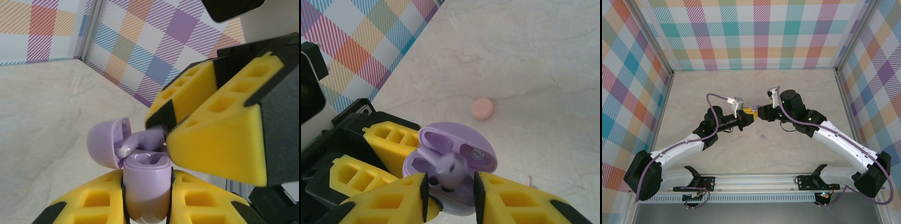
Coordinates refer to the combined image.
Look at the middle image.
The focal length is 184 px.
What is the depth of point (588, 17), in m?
0.39
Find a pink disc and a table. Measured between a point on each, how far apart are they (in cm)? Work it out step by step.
Pink disc: at (482, 109), depth ~ 39.6 cm
Table: at (534, 56), depth ~ 41.2 cm
Difference across the image ~ 17.1 cm
Depth difference = 41.2 - 39.6 = 1.6 cm
Straight-line distance = sqrt(difference across the image**2 + depth difference**2) = sqrt(17.1**2 + 1.6**2) = 17.2 cm
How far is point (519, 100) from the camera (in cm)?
38.3
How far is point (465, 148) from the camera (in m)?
0.10
